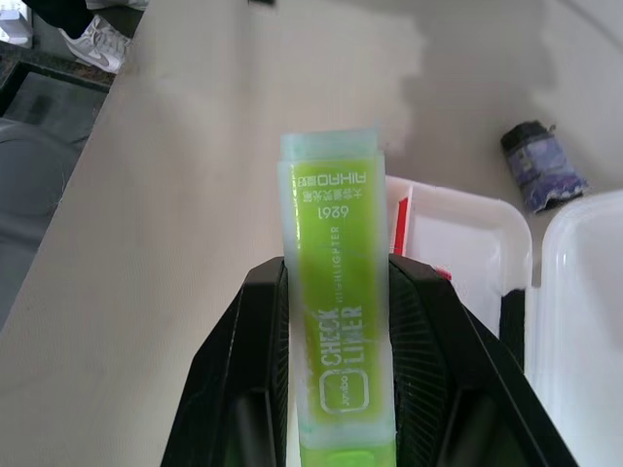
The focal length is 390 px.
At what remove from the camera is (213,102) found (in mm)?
165

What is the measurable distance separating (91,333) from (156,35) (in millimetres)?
130

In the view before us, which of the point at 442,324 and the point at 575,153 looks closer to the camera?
the point at 442,324

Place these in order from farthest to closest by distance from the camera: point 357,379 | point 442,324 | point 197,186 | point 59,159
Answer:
point 59,159 → point 197,186 → point 357,379 → point 442,324

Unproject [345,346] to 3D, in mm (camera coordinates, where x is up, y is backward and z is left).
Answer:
(-26, -88, -9)

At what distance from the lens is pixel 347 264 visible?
3.45 inches

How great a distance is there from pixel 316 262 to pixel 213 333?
30mm

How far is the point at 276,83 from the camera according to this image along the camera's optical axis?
0.170 meters

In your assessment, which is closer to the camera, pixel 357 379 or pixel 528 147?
pixel 357 379

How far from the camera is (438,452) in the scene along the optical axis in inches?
2.45

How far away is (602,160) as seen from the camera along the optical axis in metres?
0.176

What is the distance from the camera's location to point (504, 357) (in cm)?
6.1

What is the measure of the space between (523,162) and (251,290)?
0.146 m

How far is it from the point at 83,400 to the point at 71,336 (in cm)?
2.3

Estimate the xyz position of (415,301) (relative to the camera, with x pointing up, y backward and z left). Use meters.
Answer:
(-0.013, -0.072, -0.020)

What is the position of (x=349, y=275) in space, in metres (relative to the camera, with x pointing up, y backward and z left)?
(-0.010, -0.088, -0.010)

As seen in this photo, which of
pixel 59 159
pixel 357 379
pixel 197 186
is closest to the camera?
pixel 357 379

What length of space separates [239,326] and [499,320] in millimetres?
121

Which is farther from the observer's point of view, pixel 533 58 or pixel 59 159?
pixel 59 159

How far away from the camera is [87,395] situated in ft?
0.437

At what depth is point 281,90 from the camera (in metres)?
0.170

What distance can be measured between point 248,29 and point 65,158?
201mm

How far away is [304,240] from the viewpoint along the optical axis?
0.290 ft
